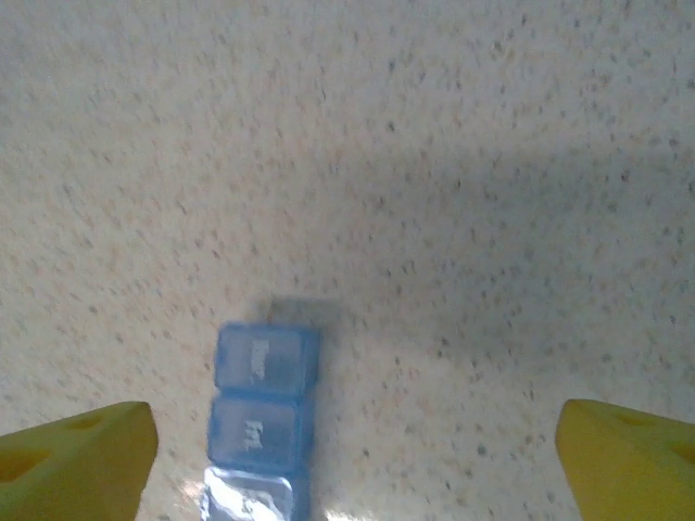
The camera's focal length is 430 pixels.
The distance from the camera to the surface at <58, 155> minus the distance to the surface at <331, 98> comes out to 1.7 in.
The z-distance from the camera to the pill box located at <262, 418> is 6.6 in.
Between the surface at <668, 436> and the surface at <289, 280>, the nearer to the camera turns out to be the surface at <668, 436>.
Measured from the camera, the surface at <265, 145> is 8.4 in away.
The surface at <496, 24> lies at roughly 7.5 in from the camera.
